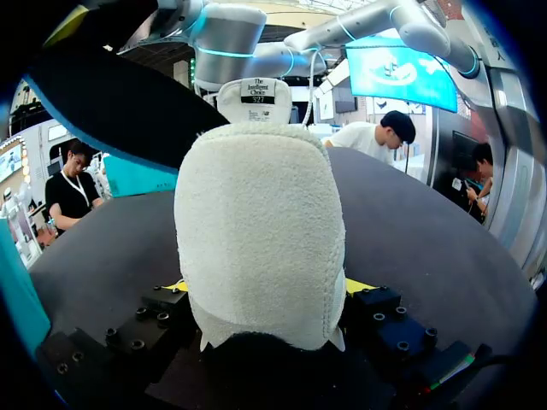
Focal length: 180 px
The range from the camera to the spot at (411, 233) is 19 cm.
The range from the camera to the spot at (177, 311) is 6 cm.
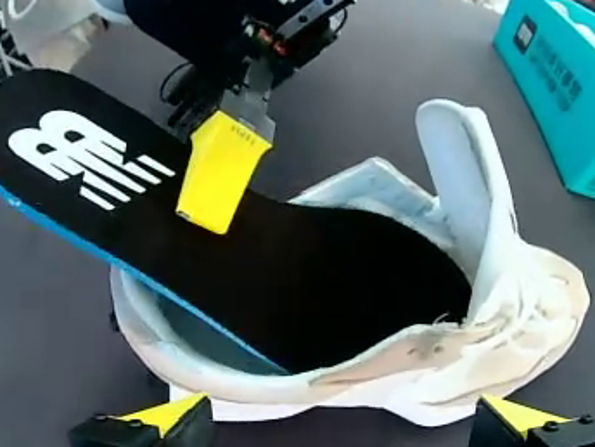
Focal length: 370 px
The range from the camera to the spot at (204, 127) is 13 cm.
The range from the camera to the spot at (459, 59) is 46 cm.
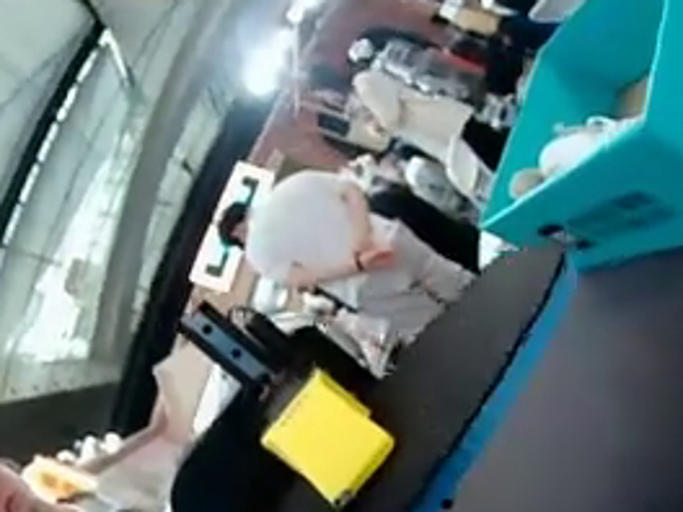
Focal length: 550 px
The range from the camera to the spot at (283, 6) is 651 cm.
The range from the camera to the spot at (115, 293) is 701 cm.
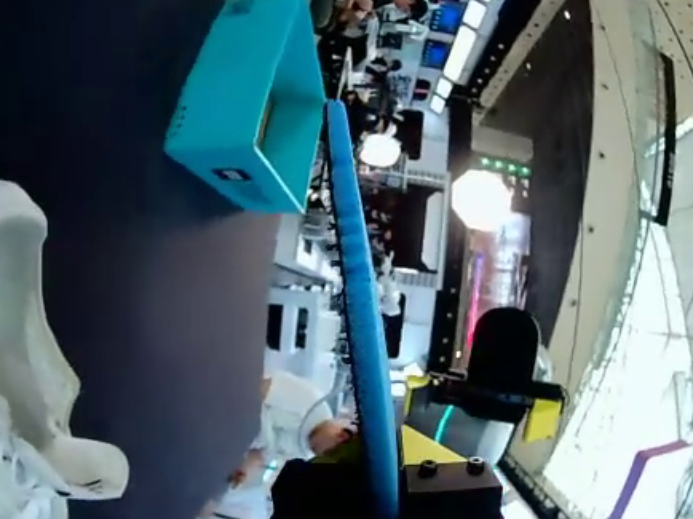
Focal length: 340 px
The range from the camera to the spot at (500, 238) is 619 cm.
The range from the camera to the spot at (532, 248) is 601 cm.
